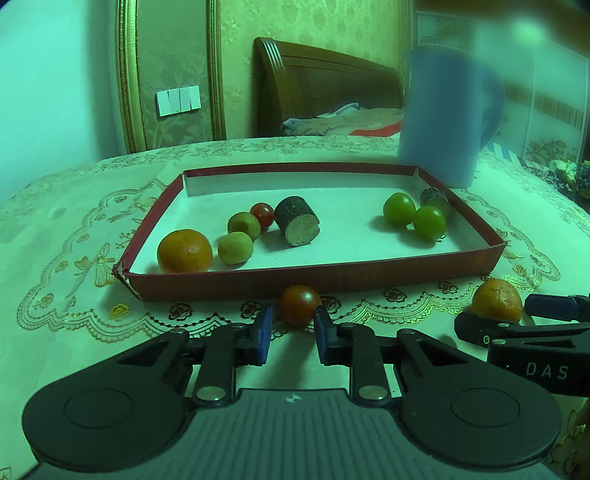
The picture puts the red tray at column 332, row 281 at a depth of 7.4 inches.
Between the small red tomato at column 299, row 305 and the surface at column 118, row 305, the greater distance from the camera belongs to the surface at column 118, row 305.
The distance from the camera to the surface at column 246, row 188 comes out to 13.4 inches.
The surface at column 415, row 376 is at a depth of 2.7 inches.
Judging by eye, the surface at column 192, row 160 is 18.5 inches from the camera.
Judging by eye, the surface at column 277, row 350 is 6.4 inches from the camera.
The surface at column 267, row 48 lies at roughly 39.0 inches from the camera.
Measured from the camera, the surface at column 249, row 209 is 12.0 inches away.
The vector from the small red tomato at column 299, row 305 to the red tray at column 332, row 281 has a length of 1.6 inches.
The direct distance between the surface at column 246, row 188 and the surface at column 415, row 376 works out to 12.1 inches.
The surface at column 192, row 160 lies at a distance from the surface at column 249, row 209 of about 9.5 inches.
